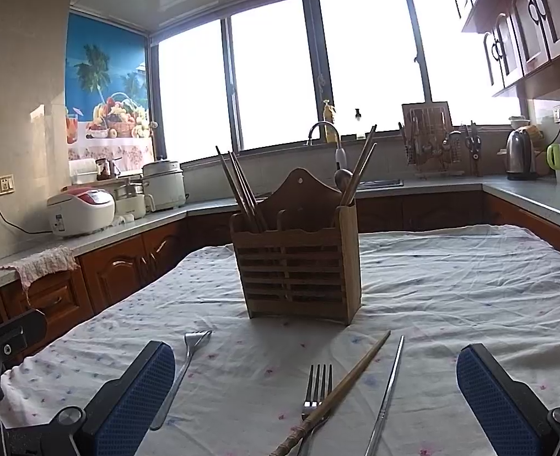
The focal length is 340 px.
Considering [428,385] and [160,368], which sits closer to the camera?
[160,368]

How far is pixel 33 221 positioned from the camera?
1360mm

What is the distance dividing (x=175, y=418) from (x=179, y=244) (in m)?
1.466

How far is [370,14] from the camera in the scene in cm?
188.4

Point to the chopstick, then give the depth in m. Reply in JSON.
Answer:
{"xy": [320, 412], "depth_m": 0.229}

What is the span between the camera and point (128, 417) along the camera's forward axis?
0.073m

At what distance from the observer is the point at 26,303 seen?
2.686 ft

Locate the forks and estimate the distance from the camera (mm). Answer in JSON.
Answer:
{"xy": [300, 445], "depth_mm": 204}

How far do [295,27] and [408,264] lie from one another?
6.946 feet

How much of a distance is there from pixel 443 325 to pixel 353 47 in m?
2.114

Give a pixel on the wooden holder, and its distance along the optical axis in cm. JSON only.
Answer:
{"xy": [299, 272], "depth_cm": 40.0}

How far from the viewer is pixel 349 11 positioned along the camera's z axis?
192.5cm

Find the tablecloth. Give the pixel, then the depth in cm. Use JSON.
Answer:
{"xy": [499, 308], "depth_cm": 33.4}

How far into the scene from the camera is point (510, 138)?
124.1 cm

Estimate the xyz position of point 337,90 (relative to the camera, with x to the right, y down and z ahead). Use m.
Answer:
(0.358, -0.898, 2.061)

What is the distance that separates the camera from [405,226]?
4.542 ft

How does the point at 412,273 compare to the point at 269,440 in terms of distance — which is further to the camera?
the point at 412,273

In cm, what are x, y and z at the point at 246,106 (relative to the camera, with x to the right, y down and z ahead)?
(-24.8, -86.0, 230.7)

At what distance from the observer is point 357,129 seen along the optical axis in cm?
198.3

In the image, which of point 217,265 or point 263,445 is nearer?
point 263,445

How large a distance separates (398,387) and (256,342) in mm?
178
